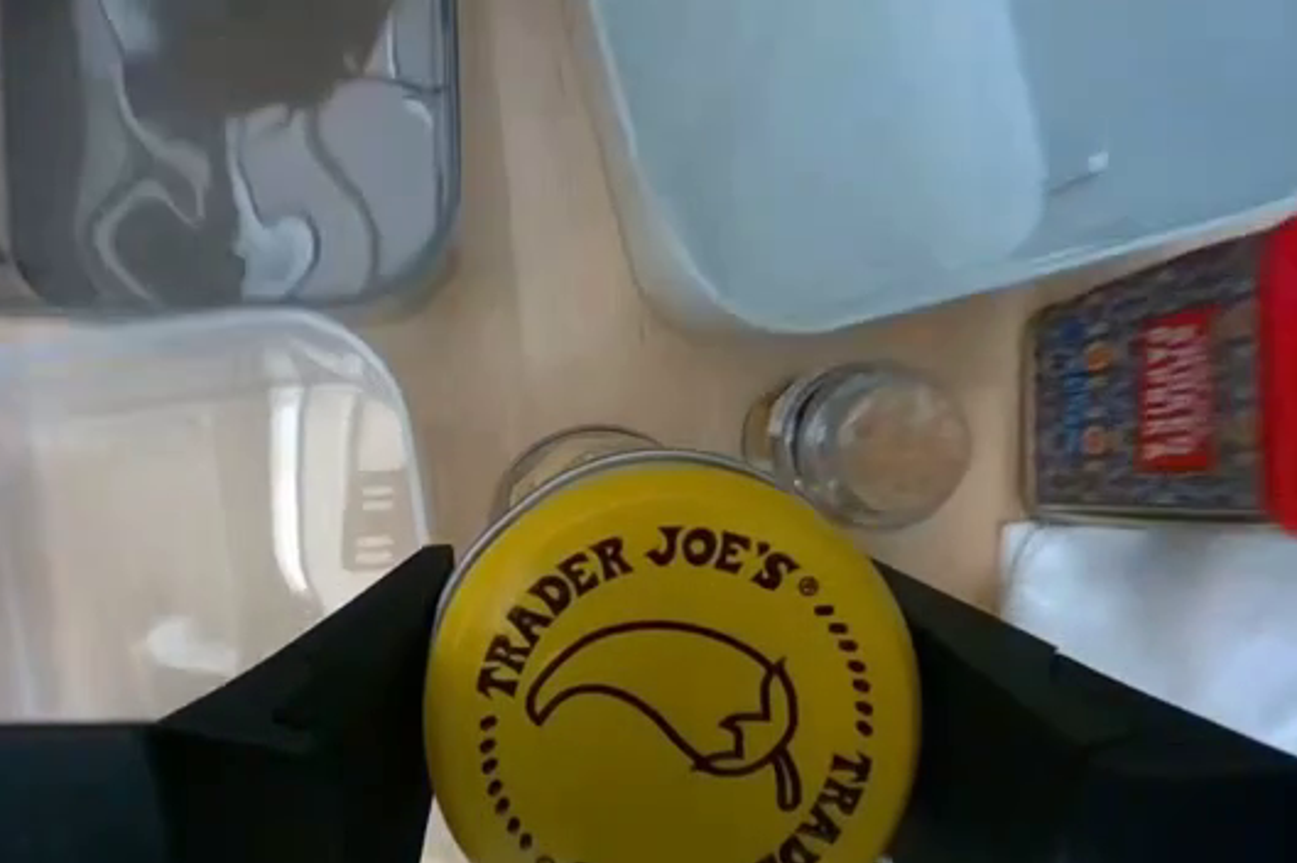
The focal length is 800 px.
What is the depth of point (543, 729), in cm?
7.2
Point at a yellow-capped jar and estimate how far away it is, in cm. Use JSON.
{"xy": [668, 668], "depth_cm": 7.2}
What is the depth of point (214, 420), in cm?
22.6
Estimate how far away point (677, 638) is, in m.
0.072
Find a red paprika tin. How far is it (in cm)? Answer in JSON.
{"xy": [1156, 405], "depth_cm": 19.0}
